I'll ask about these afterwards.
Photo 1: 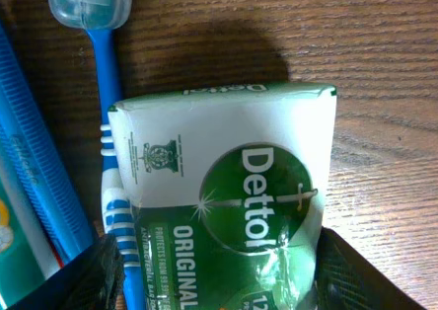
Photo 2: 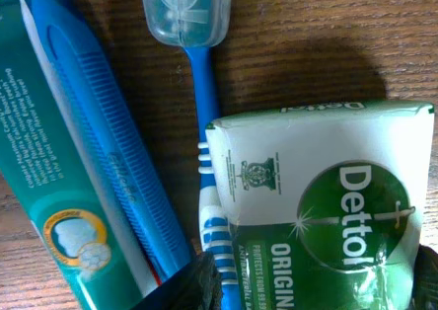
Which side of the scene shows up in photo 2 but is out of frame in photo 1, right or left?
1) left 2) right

1)

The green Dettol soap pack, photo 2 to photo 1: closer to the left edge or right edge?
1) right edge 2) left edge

2)

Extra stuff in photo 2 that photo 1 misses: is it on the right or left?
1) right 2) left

2)

